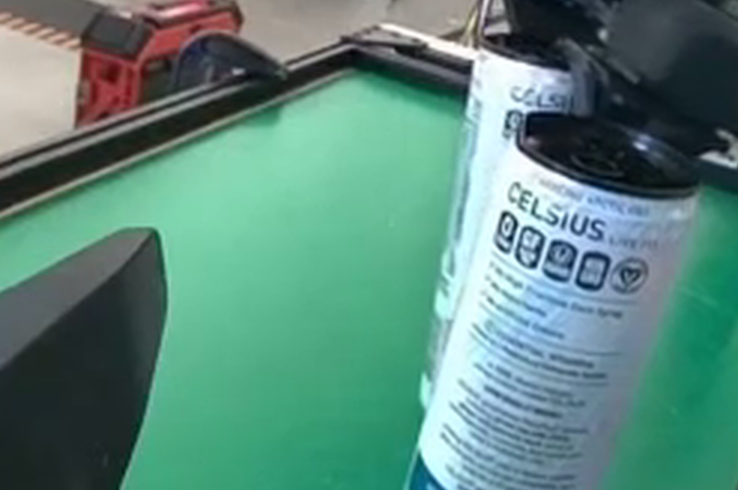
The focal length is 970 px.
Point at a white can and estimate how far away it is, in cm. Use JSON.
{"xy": [590, 213], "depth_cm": 24.2}
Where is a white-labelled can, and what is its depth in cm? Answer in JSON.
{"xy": [518, 85], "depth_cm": 28.6}
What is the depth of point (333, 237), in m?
0.51
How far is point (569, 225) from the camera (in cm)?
24.4
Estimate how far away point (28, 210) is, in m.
0.48
